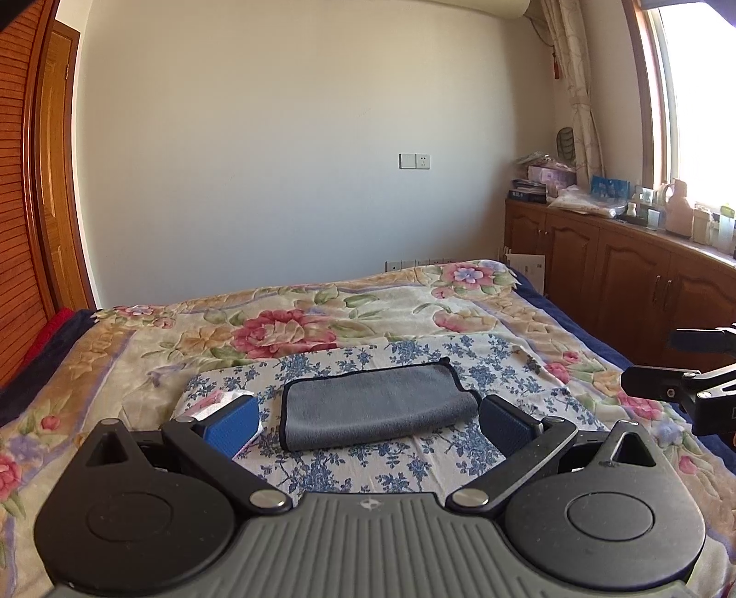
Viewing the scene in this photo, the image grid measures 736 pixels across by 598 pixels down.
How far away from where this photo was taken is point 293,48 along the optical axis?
51.14 inches

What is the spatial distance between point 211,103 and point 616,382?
1.927m

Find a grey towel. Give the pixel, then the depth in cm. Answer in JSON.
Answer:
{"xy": [377, 406], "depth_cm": 51.3}

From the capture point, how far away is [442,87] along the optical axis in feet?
5.015

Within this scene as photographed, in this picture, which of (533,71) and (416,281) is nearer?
(416,281)

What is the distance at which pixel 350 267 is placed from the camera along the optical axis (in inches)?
72.26

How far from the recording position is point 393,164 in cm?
166.0

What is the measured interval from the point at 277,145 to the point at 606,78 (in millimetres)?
1806

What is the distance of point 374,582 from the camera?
40mm

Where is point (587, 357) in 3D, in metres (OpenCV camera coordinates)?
(0.489, 0.087, 0.663)

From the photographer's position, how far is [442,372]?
23.39 inches

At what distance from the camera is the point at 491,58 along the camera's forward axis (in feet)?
4.870

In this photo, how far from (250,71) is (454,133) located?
1.139m

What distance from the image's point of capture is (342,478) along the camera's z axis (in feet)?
1.279

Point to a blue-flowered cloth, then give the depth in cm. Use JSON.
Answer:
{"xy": [487, 368], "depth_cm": 61.3}

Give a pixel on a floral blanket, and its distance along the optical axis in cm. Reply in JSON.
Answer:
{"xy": [322, 317], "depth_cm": 89.4}

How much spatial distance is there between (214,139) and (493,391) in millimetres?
1658

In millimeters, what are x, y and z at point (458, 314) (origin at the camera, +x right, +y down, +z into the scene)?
(224, -10, 869)
